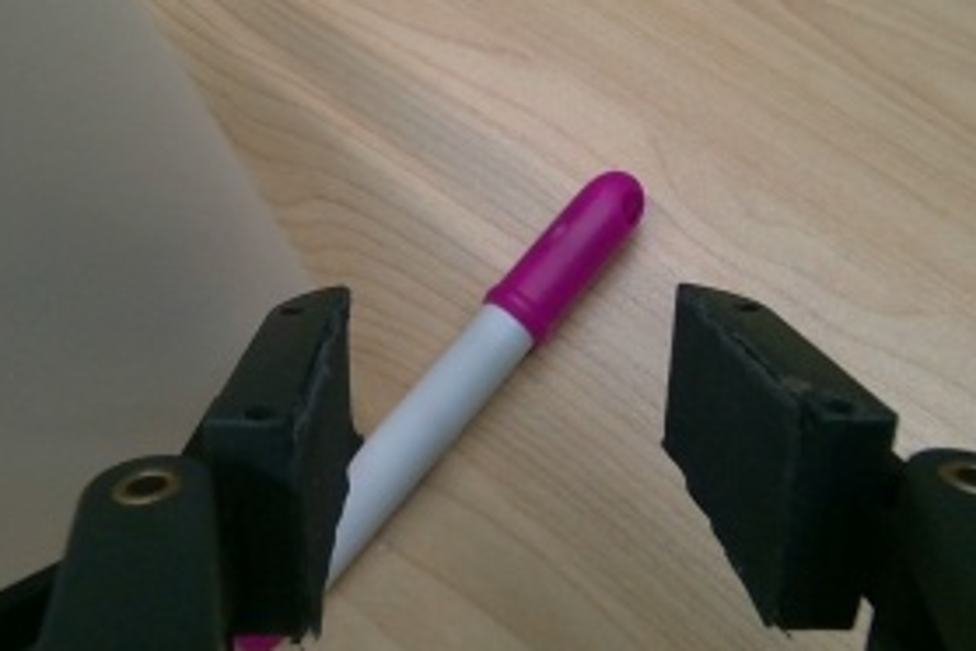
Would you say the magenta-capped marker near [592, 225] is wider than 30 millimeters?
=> no
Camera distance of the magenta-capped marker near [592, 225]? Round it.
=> 18 centimeters
